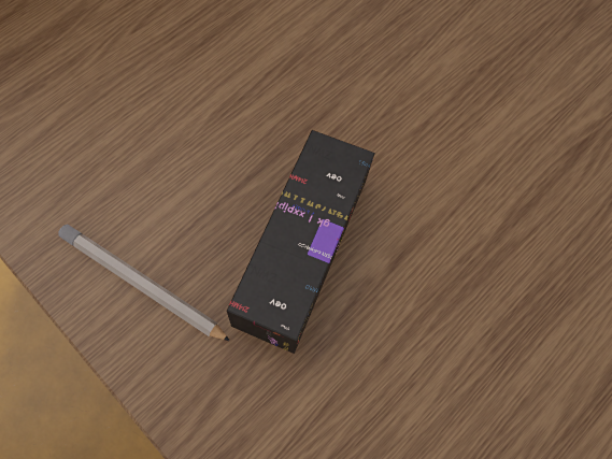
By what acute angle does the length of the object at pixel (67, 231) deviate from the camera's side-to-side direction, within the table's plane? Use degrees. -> about 32°
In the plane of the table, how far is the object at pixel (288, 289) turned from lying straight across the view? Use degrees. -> about 68°
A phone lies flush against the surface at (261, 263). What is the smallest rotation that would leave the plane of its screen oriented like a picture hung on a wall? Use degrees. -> about 90°
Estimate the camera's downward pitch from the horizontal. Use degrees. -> about 68°
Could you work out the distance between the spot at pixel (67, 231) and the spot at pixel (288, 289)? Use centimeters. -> about 17.3 cm
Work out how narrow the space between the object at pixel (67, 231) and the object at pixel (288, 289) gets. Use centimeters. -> about 0.6 cm
